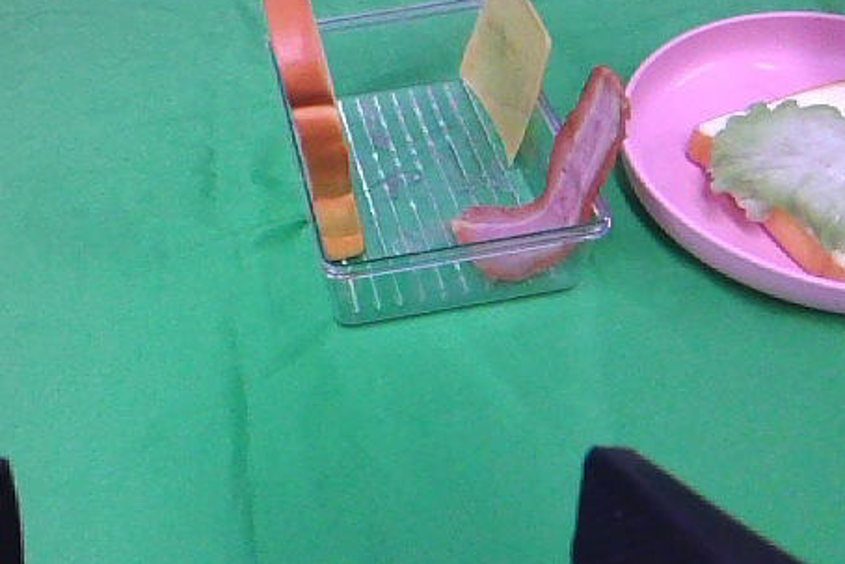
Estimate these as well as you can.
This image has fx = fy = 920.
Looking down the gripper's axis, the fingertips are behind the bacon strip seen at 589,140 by 0.317 meters.
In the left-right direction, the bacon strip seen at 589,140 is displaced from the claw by 0.141 meters to the right.
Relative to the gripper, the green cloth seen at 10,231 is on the left.
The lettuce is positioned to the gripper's right.
